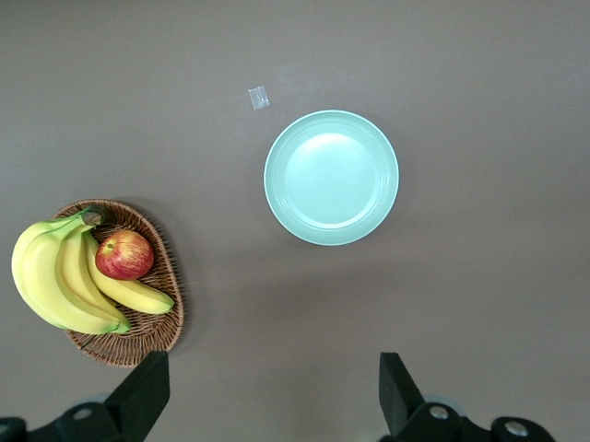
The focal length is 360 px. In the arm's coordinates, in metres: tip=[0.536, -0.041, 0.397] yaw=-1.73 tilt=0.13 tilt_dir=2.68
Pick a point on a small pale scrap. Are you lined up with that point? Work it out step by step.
Small pale scrap: pixel (260, 97)
Spot straight below the gripper: (300, 212)
Error right in the image ≈ -0.056 m
Error up in the image ≈ 0.171 m
Image right, in the arm's axes = (cos(yaw), sin(yaw)) = (cos(-1.73), sin(-1.73)) = (-0.159, -0.987)
Image up, in the arm's axes = (-sin(yaw), cos(yaw)) = (0.987, -0.159)
Move = error right · image right + error up · image up = -0.056 · (-0.159, -0.987) + 0.171 · (0.987, -0.159) = (0.178, 0.028) m
Target = tip + move = (0.536, -0.041) + (0.178, 0.028) = (0.714, -0.013) m
Distance to move = √(0.178² + 0.028²) = 0.180 m
Lined up (within 0.02 m)? 0.180 ≥ 0.02, so no
